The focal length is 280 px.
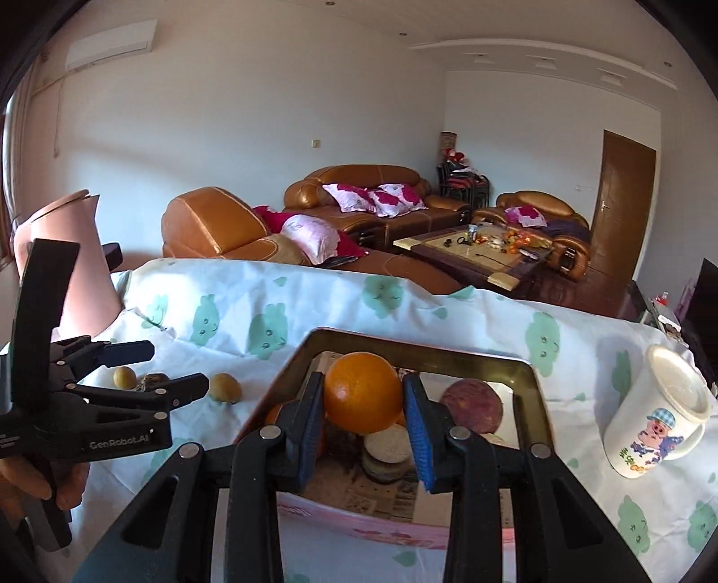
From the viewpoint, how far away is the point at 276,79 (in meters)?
1.822

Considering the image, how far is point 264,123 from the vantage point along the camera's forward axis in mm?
1991

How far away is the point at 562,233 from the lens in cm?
257.1

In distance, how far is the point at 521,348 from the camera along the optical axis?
0.233m

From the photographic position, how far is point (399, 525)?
102 mm

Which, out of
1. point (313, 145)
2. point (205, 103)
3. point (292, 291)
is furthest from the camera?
point (313, 145)

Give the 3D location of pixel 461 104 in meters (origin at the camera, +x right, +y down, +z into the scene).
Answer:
(1.607, -3.315, 3.351)

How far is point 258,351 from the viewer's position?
0.889 feet

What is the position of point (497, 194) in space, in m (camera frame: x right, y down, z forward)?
(2.092, -1.770, 3.630)

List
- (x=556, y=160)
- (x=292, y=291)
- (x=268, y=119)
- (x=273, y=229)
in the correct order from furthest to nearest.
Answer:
(x=556, y=160) > (x=268, y=119) > (x=273, y=229) > (x=292, y=291)

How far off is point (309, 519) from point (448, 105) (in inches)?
199.64

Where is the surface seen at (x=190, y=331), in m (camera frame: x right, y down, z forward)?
(-0.212, 0.027, 0.292)

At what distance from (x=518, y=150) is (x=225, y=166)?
3864 mm

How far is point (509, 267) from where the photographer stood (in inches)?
56.37

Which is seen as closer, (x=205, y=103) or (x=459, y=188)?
(x=205, y=103)

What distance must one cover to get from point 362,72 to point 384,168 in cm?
130.3

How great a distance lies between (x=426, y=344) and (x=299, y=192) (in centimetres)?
249.0

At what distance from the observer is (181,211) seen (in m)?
1.124

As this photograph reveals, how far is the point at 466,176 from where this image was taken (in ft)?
11.354

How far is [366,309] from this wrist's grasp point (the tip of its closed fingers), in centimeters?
14.1

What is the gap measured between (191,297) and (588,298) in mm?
3330

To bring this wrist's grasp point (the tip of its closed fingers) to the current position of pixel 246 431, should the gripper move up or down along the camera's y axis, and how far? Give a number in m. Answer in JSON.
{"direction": "down", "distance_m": 0.039}

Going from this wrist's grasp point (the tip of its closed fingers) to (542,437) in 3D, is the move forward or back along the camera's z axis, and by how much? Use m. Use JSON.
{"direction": "forward", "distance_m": 0.021}

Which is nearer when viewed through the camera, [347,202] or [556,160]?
[347,202]

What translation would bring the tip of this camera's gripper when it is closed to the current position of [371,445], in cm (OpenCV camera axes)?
(0.5, 5.0, 3.1)

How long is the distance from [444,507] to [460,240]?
5.998 feet

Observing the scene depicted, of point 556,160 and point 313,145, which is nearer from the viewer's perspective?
point 313,145
